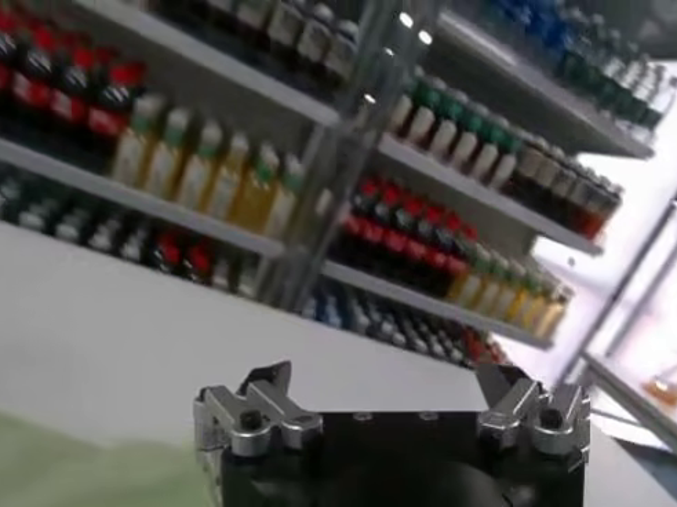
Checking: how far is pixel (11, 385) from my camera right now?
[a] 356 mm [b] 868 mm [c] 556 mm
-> [a] 356 mm
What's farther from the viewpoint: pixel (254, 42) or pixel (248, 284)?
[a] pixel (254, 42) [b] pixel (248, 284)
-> [b] pixel (248, 284)
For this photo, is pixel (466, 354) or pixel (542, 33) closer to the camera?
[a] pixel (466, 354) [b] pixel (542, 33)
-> [b] pixel (542, 33)
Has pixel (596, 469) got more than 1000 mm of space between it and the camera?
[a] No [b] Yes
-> [a] No
